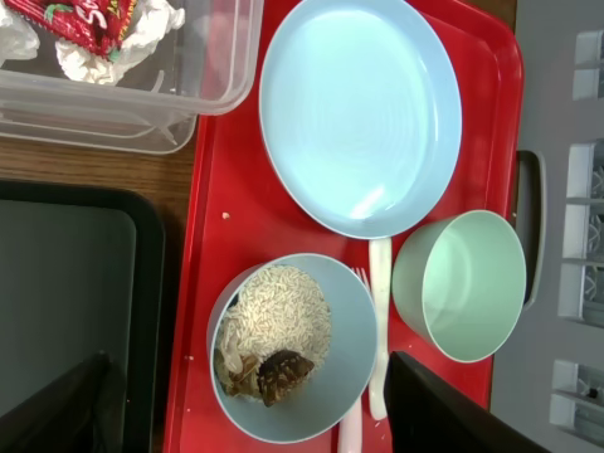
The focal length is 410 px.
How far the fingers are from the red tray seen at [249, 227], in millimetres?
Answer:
194 millimetres
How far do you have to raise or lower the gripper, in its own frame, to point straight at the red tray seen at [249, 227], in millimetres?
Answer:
53 millimetres down
